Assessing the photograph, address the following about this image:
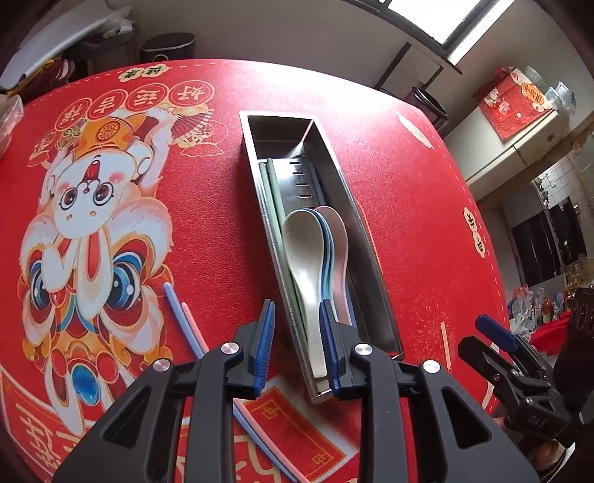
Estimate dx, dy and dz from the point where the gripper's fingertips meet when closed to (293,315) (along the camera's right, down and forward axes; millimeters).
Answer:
(-1, 13, 28)

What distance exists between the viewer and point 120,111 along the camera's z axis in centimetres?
21.0

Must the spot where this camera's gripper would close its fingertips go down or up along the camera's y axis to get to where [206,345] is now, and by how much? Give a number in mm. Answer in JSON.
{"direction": "down", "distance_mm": 45}

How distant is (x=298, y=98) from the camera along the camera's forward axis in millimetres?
322

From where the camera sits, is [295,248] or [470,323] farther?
[470,323]

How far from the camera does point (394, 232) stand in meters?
0.277

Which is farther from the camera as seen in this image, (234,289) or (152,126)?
(152,126)

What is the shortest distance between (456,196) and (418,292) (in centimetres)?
28.1

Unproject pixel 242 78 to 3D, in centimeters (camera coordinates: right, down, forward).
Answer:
(-8.9, -28.7, 30.5)

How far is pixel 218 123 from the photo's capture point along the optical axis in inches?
9.88

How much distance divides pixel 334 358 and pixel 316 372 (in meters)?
0.110

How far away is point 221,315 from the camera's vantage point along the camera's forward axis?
17.8cm

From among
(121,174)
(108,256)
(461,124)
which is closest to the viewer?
(108,256)

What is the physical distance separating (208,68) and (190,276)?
14.36 inches

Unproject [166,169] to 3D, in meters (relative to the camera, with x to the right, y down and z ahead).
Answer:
(-0.137, -0.082, 0.206)

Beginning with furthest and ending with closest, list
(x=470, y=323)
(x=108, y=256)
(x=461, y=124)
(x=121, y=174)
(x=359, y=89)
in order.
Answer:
1. (x=461, y=124)
2. (x=359, y=89)
3. (x=470, y=323)
4. (x=121, y=174)
5. (x=108, y=256)

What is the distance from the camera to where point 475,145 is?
1.179 m

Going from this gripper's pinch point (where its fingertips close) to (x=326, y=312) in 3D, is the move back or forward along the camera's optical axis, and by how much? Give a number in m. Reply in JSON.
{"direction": "back", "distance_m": 0.022}

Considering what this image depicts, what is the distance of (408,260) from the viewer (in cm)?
26.9

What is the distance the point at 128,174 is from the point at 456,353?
1.569ft

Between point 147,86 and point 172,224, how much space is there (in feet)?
0.884

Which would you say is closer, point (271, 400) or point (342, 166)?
point (271, 400)

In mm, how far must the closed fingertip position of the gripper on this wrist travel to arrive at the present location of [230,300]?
78

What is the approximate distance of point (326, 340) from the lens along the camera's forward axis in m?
0.091

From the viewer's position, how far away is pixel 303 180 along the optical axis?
25.6cm

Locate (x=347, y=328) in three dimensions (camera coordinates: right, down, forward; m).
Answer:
(0.023, 0.036, 0.096)

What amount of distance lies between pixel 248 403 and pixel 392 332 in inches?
5.48
